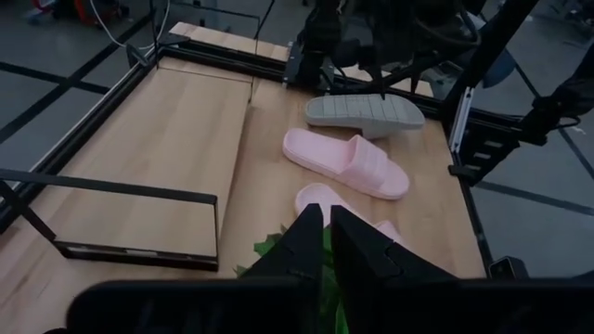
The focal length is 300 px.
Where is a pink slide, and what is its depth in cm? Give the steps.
Location: (351, 161)
Endpoints: (288, 132), (408, 185)
Size in the image = √((408 − 288)² + (185 − 132)²) = 131 px
Actual size ≈ 25.7 cm
Depth = focal length × actual size / size in the image = 300 × 25.7 / 131 = 58.9 cm
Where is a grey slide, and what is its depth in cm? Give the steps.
Location: (380, 116)
Endpoints: (306, 118), (422, 114)
Size in the image = √((422 − 306)² + (118 − 114)²) = 116 px
Actual size ≈ 25.3 cm
Depth = focal length × actual size / size in the image = 300 × 25.3 / 116 = 65.4 cm
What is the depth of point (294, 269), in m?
0.06
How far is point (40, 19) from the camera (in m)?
2.29
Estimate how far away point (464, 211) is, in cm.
58.6
